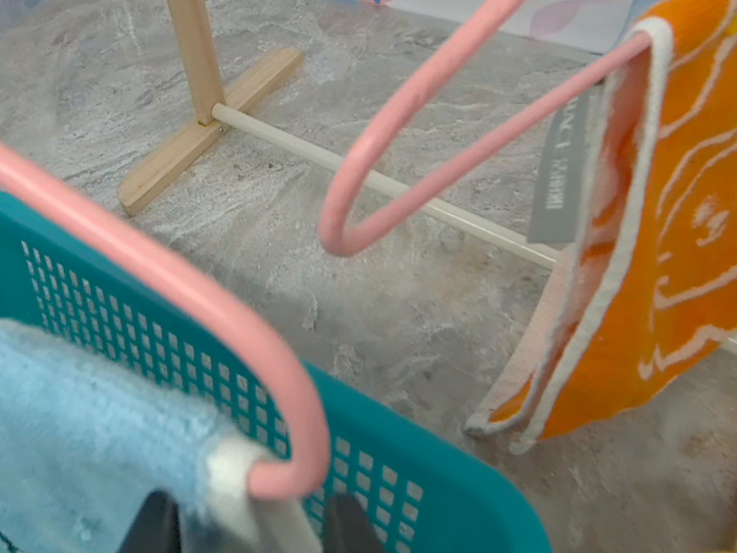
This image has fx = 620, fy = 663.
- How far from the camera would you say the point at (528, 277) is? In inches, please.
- Looks like 17.2 inches.
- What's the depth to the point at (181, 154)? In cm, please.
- It's 49.1 centimeters away.
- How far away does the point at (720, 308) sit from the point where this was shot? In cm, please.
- 36.1 centimeters.
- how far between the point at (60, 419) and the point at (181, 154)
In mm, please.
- I'd say 420 millimeters.
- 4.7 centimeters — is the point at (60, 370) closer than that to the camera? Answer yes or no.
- no
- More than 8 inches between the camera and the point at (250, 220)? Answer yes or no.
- yes
